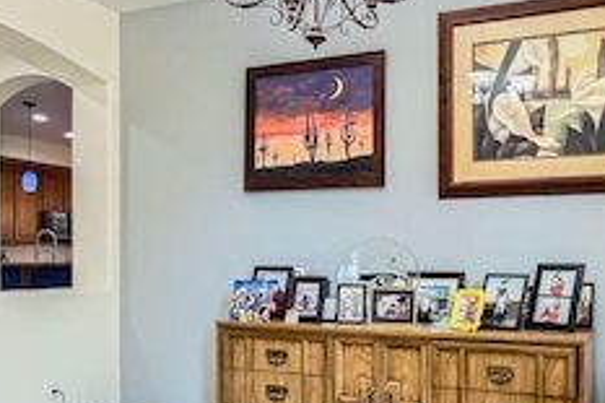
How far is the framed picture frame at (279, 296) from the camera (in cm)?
394.1
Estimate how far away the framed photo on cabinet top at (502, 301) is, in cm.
339.6
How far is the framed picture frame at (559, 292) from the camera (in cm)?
329.5
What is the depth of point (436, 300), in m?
3.516
